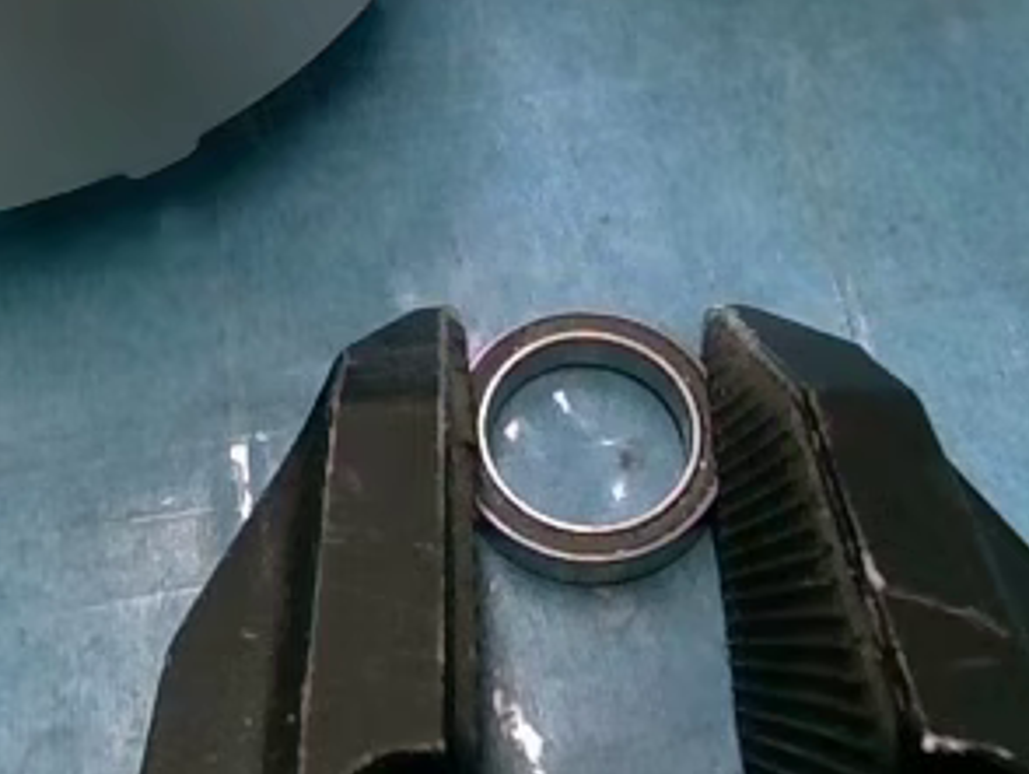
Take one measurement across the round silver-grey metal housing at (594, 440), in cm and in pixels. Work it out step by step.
Actual span ≈ 2.1 cm
Edge pixels: (591, 313), (599, 582)
Span in the image = sqrt((599 - 591)^2 + (582 - 313)^2) = 269 px
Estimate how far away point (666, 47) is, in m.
0.13
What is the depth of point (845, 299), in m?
0.11
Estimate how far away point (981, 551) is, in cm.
7.0
